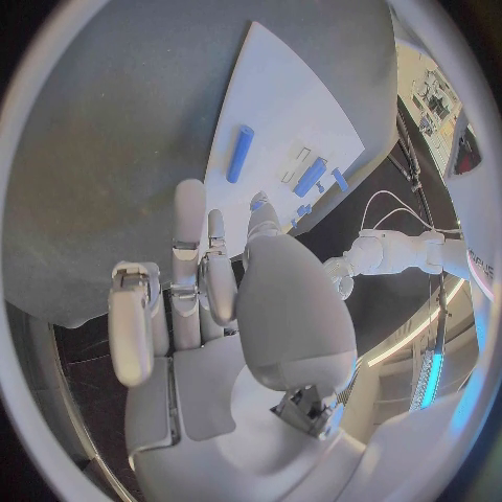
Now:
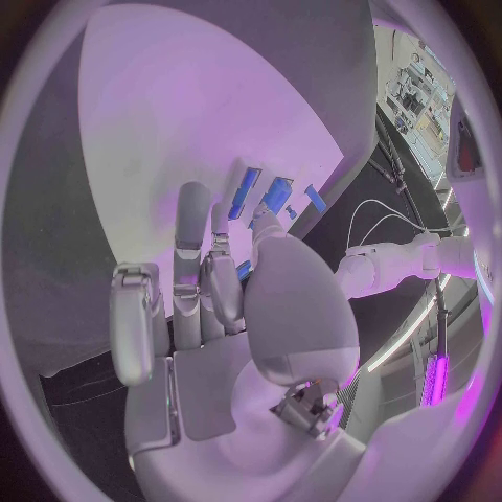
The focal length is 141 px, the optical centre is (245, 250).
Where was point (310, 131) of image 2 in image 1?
[341, 128]
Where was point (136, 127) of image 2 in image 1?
[256, 108]
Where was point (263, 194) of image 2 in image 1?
[307, 167]
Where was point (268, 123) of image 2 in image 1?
[318, 121]
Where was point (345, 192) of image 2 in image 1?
[364, 181]
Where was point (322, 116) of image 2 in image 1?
[351, 118]
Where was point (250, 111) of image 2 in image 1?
[311, 113]
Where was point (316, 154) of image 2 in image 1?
[343, 144]
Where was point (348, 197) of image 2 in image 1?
[367, 185]
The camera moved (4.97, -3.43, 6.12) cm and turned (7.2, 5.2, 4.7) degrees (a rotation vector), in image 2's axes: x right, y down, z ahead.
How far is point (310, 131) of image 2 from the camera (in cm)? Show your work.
Match in image 1: (341, 128)
Lens distortion: too large to triangulate
Depth by eye ≈ 13.0 cm
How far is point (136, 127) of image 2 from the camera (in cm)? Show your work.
Match in image 1: (256, 108)
Lens distortion: too large to triangulate
Depth by eye ≈ 5.0 cm
